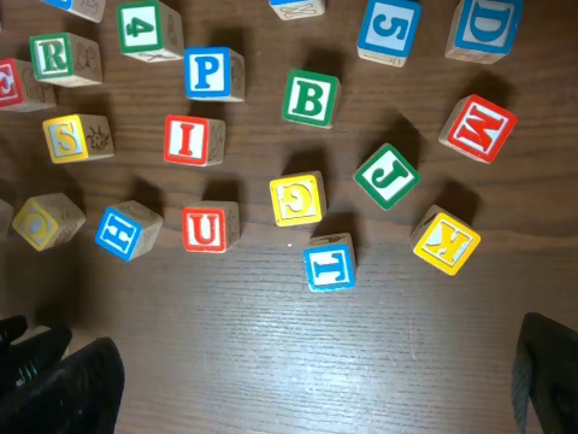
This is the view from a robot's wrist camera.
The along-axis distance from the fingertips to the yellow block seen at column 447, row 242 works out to 13.8 centimetres.
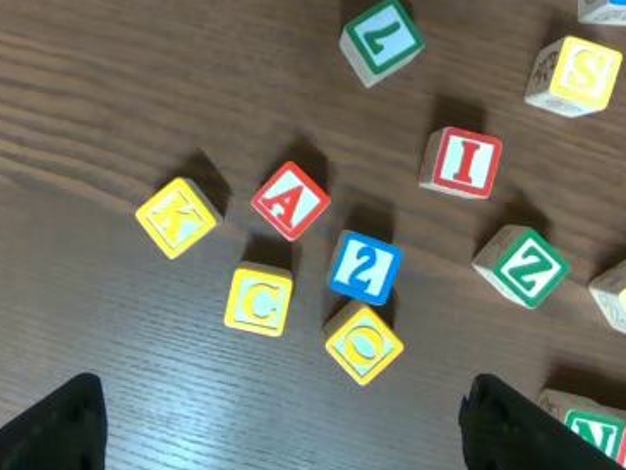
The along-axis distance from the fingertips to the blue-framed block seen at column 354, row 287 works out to 16.1 centimetres.
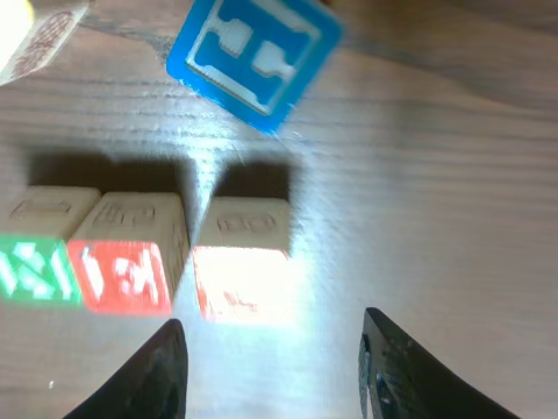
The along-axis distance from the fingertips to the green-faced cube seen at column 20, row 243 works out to 3.0 centimetres.
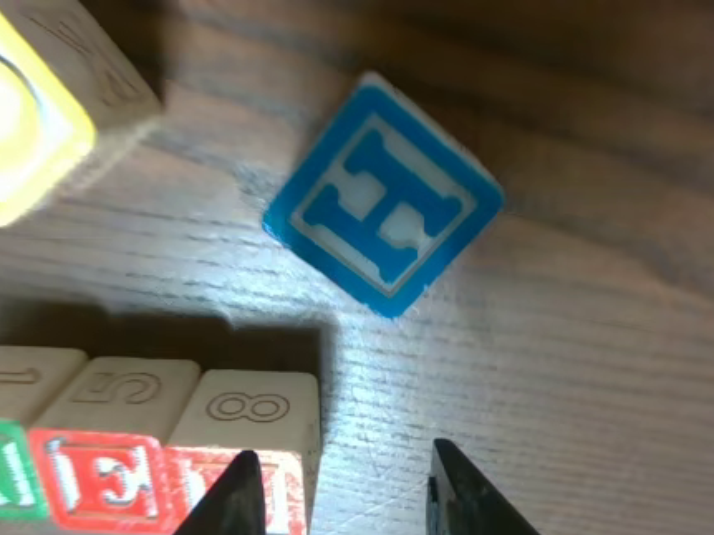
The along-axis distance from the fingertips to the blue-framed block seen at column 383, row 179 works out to 1.5 centimetres.
